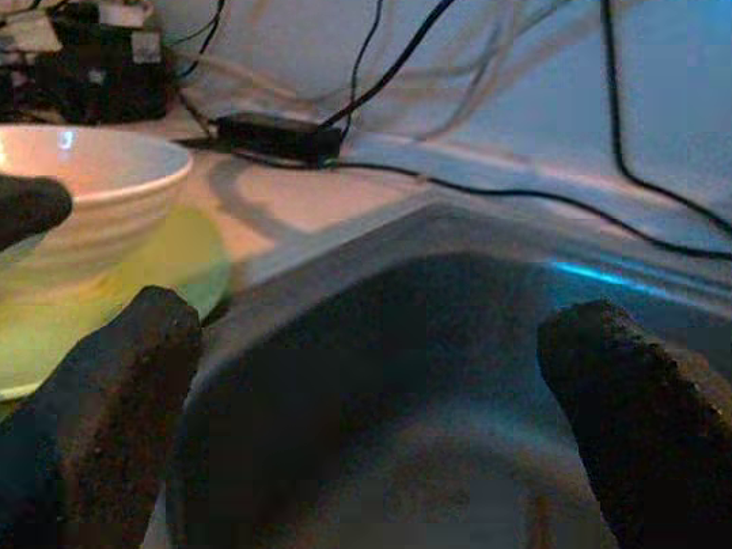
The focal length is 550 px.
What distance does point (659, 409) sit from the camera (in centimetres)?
7.5

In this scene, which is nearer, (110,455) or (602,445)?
(110,455)

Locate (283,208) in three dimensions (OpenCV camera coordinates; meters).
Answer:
(-0.070, -0.055, 0.451)

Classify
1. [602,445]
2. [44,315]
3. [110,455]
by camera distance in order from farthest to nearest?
[44,315], [602,445], [110,455]

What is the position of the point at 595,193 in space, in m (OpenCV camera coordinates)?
(0.193, -0.068, 0.468)

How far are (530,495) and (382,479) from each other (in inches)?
4.57

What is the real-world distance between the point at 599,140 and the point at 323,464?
0.335 metres

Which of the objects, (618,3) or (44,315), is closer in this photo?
(44,315)

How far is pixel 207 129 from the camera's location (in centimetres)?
63.1

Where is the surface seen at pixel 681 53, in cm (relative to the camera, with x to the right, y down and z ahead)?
(22.3, -15.7, 39.7)

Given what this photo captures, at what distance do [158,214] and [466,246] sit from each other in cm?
24.3

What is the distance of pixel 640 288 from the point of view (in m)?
0.393

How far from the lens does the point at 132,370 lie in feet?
0.231

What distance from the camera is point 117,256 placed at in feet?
0.838

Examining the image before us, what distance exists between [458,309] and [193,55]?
1.596ft

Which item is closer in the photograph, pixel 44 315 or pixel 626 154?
pixel 44 315

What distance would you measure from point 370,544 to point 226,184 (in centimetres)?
32.1

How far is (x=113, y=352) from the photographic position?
0.072 meters

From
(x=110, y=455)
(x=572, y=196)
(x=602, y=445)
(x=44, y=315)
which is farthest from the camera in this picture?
(x=572, y=196)

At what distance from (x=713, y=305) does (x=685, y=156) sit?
0.119 m

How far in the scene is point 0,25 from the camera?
627 mm

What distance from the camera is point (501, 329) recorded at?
0.435m

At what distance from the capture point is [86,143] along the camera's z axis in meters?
0.311
